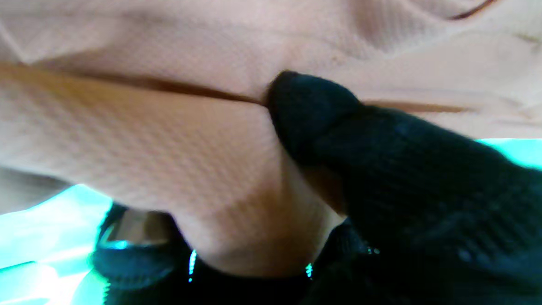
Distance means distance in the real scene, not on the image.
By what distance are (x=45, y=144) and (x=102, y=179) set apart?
1.4 cm

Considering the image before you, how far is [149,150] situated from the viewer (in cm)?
6.3

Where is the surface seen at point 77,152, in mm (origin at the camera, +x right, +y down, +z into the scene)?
(-46, 0, 59)

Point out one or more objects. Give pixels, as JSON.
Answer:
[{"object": "fabric", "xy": [174, 149]}]

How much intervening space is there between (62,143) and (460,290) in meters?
0.093

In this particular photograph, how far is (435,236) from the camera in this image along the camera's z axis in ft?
0.175

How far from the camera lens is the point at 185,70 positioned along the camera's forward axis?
0.091m

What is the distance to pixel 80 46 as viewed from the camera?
8.3 cm

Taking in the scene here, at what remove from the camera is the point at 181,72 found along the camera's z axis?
9.1 cm

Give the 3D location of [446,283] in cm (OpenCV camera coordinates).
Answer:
(3.6, 2.7, 5.2)

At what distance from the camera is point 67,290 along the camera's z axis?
10.70 inches

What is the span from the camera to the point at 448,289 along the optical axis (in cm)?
5.2

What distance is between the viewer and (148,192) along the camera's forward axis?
2.54 inches
